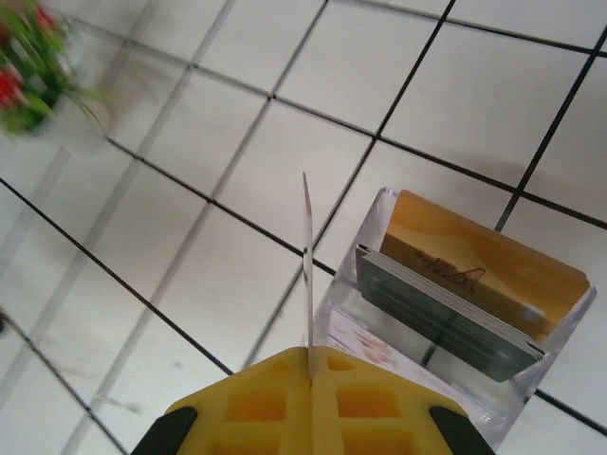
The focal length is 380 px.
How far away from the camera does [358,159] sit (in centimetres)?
26.9

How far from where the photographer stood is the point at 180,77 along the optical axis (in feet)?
1.16

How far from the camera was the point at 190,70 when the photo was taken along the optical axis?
13.78 inches

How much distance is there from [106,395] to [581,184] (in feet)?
1.21

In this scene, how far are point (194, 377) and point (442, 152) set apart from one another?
239mm

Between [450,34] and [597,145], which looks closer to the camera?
[597,145]

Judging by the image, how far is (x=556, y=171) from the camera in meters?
0.22

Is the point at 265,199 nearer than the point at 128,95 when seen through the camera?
Yes

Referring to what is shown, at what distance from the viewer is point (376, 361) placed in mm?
203

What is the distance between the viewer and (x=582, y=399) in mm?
194

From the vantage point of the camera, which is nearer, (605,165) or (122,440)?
(605,165)

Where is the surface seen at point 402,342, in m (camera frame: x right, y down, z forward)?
(0.061, 0.068, 0.230)

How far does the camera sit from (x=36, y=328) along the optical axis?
34.7cm

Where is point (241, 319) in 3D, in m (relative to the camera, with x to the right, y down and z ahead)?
(-0.045, 0.065, 0.274)

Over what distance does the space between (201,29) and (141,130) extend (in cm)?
11.2

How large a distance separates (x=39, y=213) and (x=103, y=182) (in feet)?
0.29

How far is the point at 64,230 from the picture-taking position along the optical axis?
1.192 feet

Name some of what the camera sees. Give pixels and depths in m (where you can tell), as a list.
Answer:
- thin pale credit card [307,265]
- gold card [474,257]: 0.172 m
- clear stand [505,390]
- small red-flowered plant [24,57]: 0.288 m
